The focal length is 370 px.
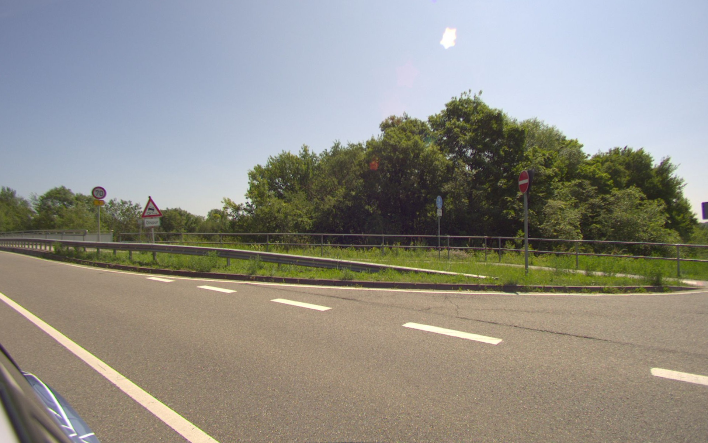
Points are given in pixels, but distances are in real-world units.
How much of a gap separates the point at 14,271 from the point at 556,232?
97.4 feet

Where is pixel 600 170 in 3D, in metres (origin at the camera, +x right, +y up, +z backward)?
(22.70, 4.36, -33.08)

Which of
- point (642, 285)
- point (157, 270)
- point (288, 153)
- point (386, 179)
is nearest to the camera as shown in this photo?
point (642, 285)

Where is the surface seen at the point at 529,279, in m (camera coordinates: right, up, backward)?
(4.43, -1.40, -8.99)

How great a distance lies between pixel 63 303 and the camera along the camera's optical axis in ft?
24.2

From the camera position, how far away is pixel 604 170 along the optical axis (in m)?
33.2

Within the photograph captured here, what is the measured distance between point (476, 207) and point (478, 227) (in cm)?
136

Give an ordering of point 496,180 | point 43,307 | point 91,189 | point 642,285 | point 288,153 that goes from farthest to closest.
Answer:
point 288,153 → point 496,180 → point 91,189 → point 642,285 → point 43,307

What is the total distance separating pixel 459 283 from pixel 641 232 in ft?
83.9

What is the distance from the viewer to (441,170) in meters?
26.3

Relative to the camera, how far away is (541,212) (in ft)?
83.0

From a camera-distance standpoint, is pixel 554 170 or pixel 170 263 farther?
pixel 554 170

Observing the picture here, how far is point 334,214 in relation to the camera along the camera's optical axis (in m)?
25.3

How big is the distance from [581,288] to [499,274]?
1875mm

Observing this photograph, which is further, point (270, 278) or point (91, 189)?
point (91, 189)

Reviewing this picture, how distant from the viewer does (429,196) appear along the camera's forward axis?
85.0 ft

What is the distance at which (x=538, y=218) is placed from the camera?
2431 centimetres

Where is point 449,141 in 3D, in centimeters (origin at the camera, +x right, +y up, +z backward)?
(766, 579, -2796)

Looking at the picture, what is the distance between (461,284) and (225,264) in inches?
320

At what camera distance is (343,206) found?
82.3 feet

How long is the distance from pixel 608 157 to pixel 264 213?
3469cm

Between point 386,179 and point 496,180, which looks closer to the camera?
point 386,179

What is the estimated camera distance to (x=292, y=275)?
394 inches
